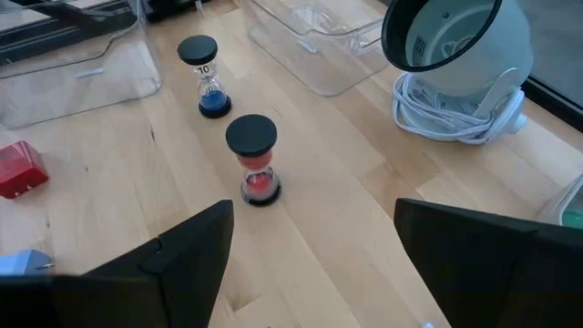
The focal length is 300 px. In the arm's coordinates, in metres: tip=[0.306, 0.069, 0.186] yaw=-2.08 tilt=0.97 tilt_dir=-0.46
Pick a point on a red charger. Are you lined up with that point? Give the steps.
Red charger: pixel (23, 171)
Where the gripper would land if lowered straight down: (315, 306)
Error right in the image ~ -0.332 m
Error up in the image ~ 0.137 m
Image right, in the arm's axes = (cos(yaw), sin(yaw)) = (cos(-2.08), sin(-2.08)) = (-0.487, -0.873)
Image up, in the arm's axes = (-sin(yaw), cos(yaw)) = (0.873, -0.487)
Move = error right * image right + error up * image up = -0.332 * (-0.487, -0.873) + 0.137 * (0.873, -0.487) = (0.281, 0.223) m
Target = tip + move = (0.306, 0.069) + (0.281, 0.223) = (0.587, 0.292) m
Length of the move = sqrt(0.281**2 + 0.223**2) = 0.359 m
Lined up (within 0.02 m)? 0.359 >= 0.02, so no
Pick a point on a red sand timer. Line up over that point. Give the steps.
Red sand timer: pixel (251, 131)
Where the gripper would land if lowered straight down: (315, 306)
Error right in the image ~ -0.052 m
Error up in the image ~ 0.129 m
Image right, in the arm's axes = (cos(yaw), sin(yaw)) = (cos(-2.08), sin(-2.08)) = (-0.487, -0.873)
Image up, in the arm's axes = (-sin(yaw), cos(yaw)) = (0.873, -0.487)
Move = error right * image right + error up * image up = -0.052 * (-0.487, -0.873) + 0.129 * (0.873, -0.487) = (0.138, -0.017) m
Target = tip + move = (0.306, 0.069) + (0.138, -0.017) = (0.444, 0.052) m
Length of the move = sqrt(0.138**2 + (-0.017)**2) = 0.139 m
Already lined up (within 0.02 m)? 0.139 >= 0.02, so no
